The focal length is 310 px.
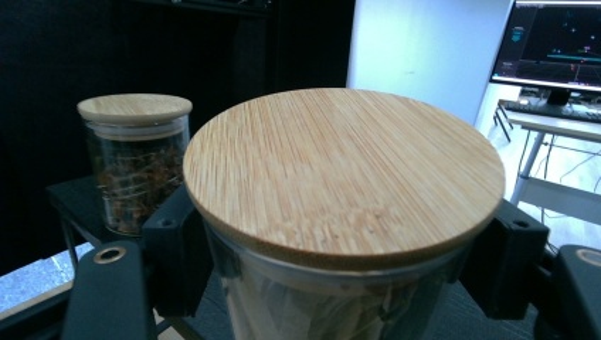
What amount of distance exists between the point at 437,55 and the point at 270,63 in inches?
32.42

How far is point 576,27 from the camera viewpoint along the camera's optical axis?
4.164ft

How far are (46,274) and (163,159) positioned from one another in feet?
3.87

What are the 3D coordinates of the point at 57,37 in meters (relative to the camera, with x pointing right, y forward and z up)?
(-0.719, 0.908, 0.392)

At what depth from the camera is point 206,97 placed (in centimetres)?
136.8

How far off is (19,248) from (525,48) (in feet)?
6.95

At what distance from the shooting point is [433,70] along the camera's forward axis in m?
1.54

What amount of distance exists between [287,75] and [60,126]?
962 millimetres

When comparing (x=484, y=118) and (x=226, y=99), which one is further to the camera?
(x=484, y=118)

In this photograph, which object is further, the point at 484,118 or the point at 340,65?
the point at 484,118

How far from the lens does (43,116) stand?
0.95 metres

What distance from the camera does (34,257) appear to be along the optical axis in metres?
1.05

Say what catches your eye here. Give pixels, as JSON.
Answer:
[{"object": "lid", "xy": [343, 166]}]

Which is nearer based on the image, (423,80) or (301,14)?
(301,14)

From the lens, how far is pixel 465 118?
1.51 metres

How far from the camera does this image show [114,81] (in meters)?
1.06

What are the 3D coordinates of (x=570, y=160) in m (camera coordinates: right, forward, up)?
(1.768, 1.996, 0.056)

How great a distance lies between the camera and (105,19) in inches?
38.43
